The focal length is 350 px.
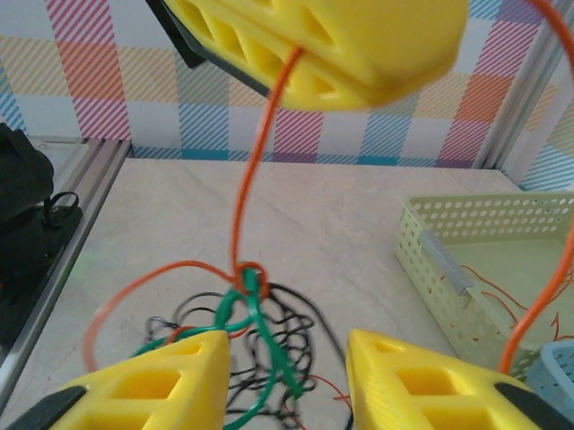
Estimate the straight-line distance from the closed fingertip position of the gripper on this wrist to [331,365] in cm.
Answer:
26.3

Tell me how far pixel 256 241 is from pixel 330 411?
0.729ft

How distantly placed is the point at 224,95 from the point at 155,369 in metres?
0.59

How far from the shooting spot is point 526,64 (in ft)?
2.08

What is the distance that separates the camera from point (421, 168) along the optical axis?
0.67 m

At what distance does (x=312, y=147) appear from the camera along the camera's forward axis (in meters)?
0.69

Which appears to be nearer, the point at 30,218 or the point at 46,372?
the point at 46,372

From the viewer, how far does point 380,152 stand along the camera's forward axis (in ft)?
2.36

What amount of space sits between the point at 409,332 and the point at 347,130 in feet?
1.39

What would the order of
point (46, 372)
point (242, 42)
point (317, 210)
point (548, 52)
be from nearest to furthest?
point (242, 42), point (46, 372), point (317, 210), point (548, 52)

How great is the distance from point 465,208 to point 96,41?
23.11 inches

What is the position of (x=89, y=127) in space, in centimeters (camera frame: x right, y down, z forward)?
(-34.1, -15.6, 61.7)

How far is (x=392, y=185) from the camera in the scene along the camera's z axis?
1.986ft

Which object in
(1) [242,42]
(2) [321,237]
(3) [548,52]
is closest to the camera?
(1) [242,42]

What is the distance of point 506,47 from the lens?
24.17 inches

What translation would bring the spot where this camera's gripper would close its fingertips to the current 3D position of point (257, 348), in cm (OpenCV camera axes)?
(-2.5, 9.2, 24.2)

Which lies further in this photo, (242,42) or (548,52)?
(548,52)

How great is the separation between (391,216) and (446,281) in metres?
0.19

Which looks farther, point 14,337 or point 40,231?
point 40,231

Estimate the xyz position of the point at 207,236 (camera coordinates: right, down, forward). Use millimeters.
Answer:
(-97, 26, 456)

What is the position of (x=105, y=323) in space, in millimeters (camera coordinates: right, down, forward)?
(-172, 105, 340)

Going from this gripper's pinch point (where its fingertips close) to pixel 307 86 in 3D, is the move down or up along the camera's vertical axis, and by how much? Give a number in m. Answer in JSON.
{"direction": "up", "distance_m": 0.058}

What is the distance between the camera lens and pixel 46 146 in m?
0.59

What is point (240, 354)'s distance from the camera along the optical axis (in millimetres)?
329

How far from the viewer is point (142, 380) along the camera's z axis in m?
0.07

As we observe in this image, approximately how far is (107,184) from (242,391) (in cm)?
37.2

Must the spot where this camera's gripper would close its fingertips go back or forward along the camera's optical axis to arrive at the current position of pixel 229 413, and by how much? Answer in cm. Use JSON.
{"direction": "forward", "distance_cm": 19.3}
